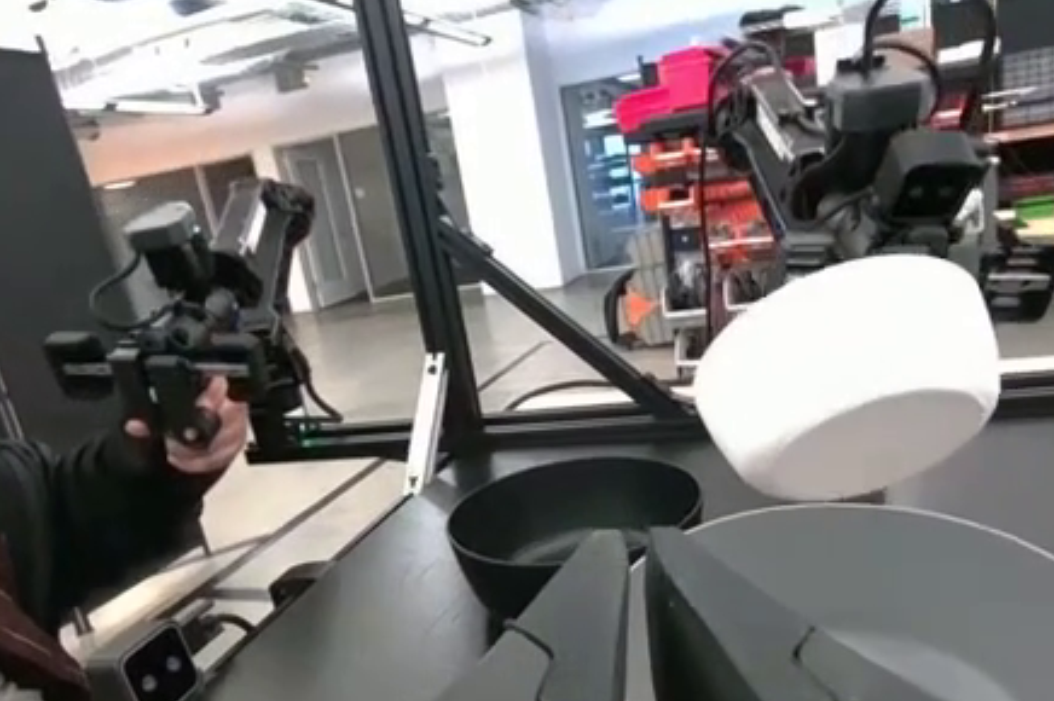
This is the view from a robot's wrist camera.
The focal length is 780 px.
Determine whether the white bowl near [847, 383] is wider than 3 inches. Format: JSON
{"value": true}

Which of the two, the black bowl near [530, 516] or the white bowl near [847, 383], is further from the camera? Format: JSON
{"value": "black bowl"}

